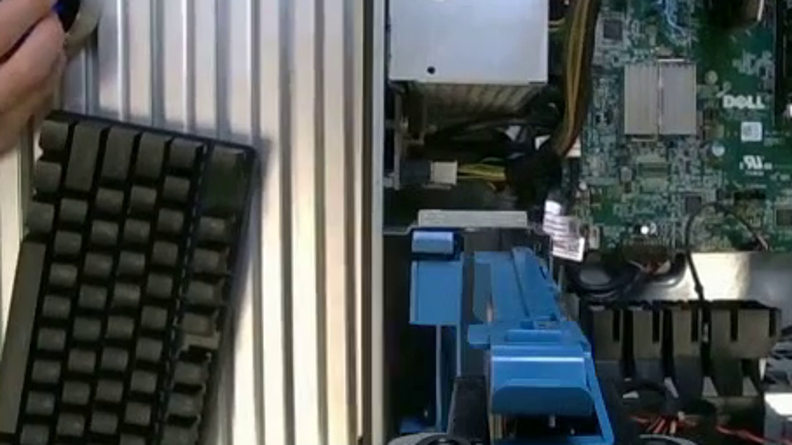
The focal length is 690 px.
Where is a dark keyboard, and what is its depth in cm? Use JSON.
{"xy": [128, 264], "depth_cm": 40.1}
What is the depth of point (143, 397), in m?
0.408
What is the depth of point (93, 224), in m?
0.401
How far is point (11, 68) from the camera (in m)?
0.366
